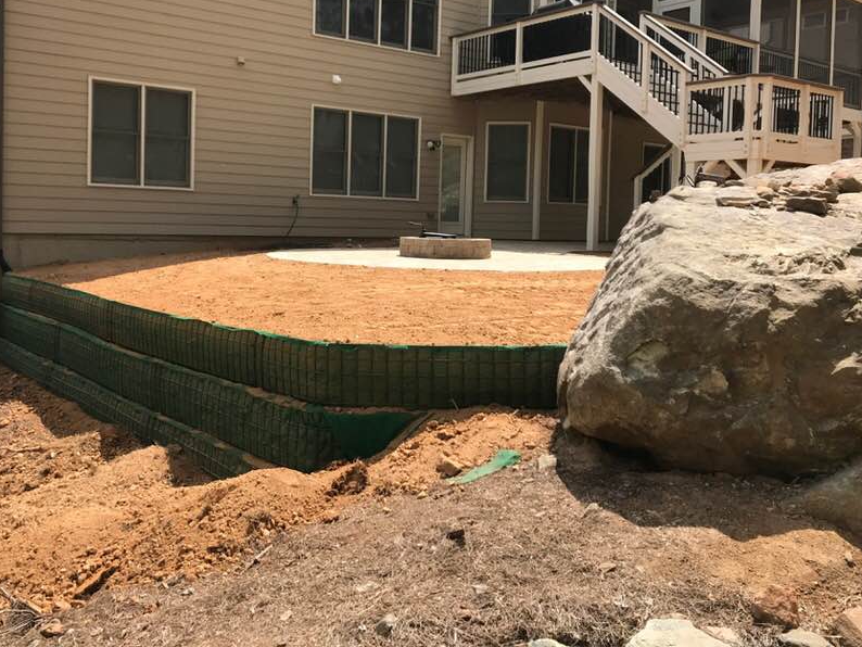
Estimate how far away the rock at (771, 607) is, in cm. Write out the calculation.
Opposite edges: (749, 607), (798, 607)
Actual size ≈ 15.9 cm
Apparent size = 798 - 749 = 49 px
Focal length ≈ 810 px
Distance from the camera = focal length × actual size / apparent size = 810 × 15.9 / 49 = 262.8 cm
